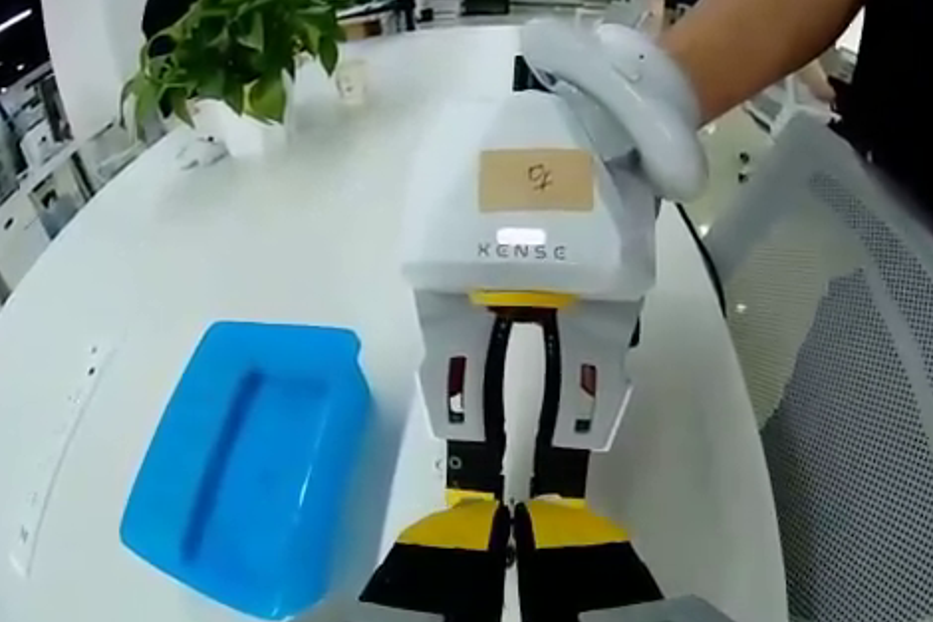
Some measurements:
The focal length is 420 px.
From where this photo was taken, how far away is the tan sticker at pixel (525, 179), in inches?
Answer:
3.5 in.
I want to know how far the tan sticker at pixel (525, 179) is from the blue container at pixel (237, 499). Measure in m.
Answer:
0.253 m.
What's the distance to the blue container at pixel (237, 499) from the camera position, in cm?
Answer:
20.2 cm.
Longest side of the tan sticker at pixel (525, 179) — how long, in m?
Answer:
0.025 m.
